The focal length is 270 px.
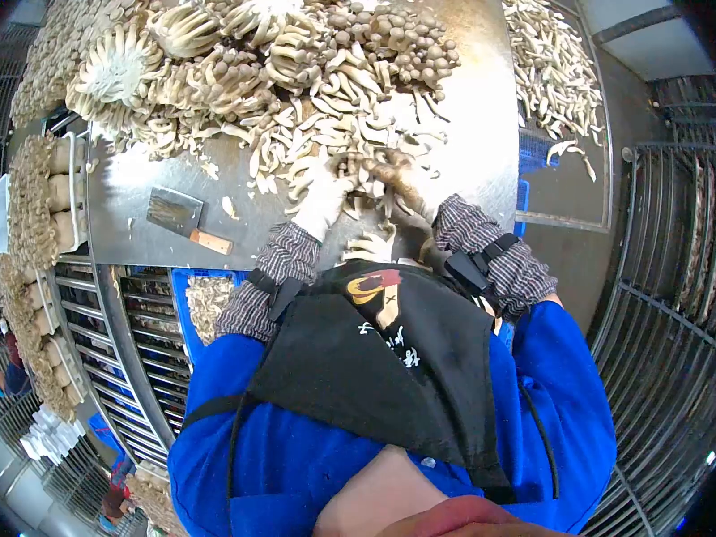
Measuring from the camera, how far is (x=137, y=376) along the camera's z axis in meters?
0.817

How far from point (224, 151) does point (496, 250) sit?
59.2cm

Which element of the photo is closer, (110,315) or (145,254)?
(145,254)

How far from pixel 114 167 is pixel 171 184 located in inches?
10.63

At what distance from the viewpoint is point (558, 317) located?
0.280 m

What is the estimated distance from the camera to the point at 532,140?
0.659 meters

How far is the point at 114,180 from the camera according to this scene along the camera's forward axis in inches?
21.43

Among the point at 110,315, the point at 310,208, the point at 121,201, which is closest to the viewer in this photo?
the point at 310,208

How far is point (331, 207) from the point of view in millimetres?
434

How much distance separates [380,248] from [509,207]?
0.340 m

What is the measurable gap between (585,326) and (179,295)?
2.757m

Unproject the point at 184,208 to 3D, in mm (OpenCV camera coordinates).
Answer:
(-426, -148, 566)

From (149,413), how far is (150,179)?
103.6 cm

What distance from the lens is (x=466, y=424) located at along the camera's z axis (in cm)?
18.1

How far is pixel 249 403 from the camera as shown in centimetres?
23.1

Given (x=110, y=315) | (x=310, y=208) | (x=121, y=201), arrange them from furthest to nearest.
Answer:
(x=110, y=315) → (x=121, y=201) → (x=310, y=208)

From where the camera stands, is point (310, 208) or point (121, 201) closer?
point (310, 208)

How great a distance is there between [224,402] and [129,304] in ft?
5.291

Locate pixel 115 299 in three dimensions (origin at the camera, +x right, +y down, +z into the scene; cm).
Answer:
(-95.0, 12.2, 75.4)

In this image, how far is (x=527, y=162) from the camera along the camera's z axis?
0.701 meters

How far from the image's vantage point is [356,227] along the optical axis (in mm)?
597

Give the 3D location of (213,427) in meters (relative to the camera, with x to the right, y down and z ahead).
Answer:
(-0.135, 0.151, 0.201)
